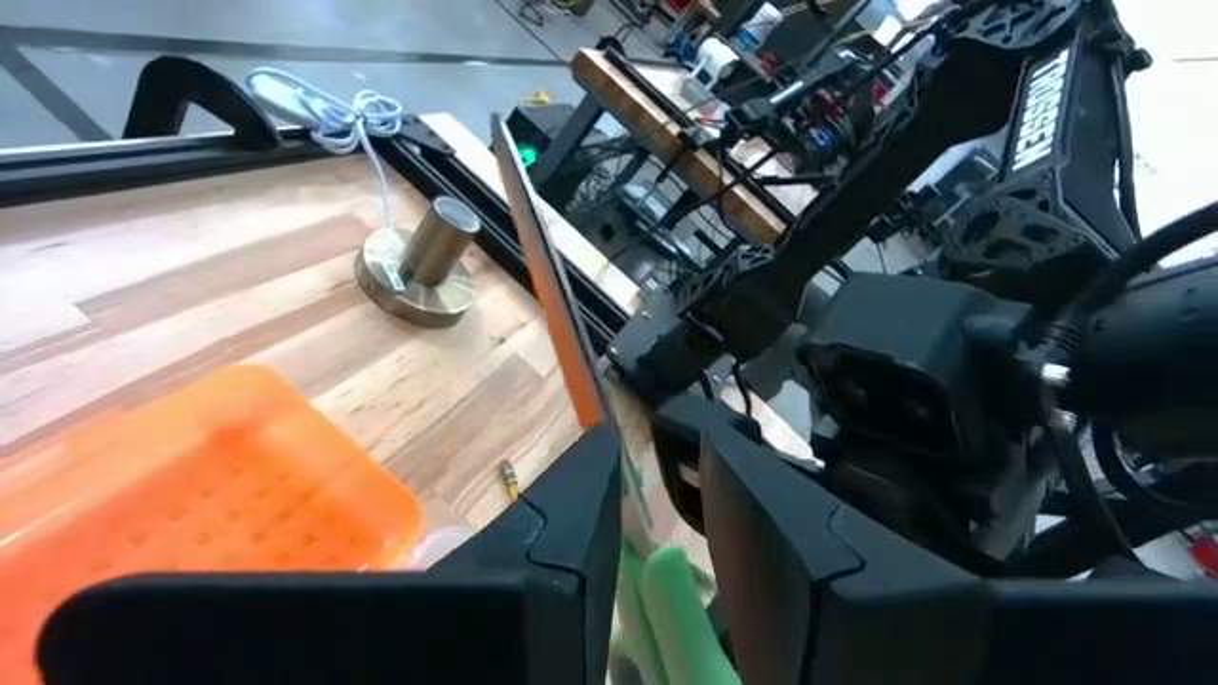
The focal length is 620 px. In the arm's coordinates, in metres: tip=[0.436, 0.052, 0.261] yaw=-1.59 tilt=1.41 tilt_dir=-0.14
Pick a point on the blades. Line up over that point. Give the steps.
Blades: at (554, 286)
Going straight down, the gripper lands: below the picture
Gap right in the picture ≈ -0.028 m
Gap up in the picture ≈ 0.033 m
Picture right, in the arm's axes = (cos(yaw), sin(yaw)) = (cos(-1.59), sin(-1.59)) = (-0.019, -1.000)
Picture up, in the arm's axes = (-sin(yaw), cos(yaw)) = (1.000, -0.019)
Move = gap right × picture right + gap up × picture up = -0.028 × (-0.019, -1.000) + 0.033 × (1.000, -0.019) = (0.034, 0.027) m
New position = tip + move = (0.436, 0.052) + (0.034, 0.027) = (0.470, 0.079) m
Length of the move = √(0.034² + 0.027²) = 0.043 m
Lined up already (within 0.02 m)? 0.043 ≥ 0.02, so no
